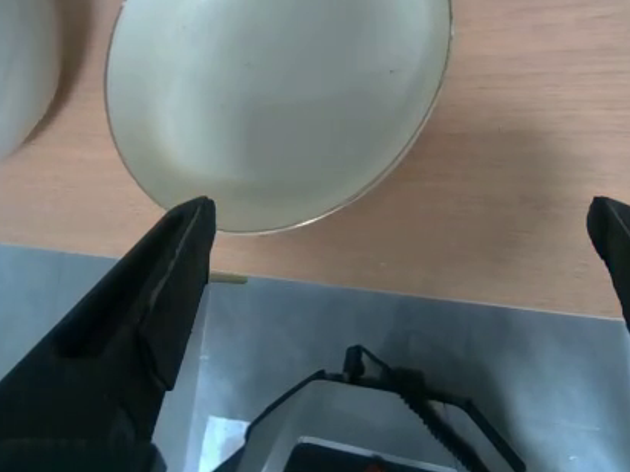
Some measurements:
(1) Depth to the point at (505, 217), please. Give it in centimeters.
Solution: roughly 18.1 centimeters
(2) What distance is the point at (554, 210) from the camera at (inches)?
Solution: roughly 6.9 inches
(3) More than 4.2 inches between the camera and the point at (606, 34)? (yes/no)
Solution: yes
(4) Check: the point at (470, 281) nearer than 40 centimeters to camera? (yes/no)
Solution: yes
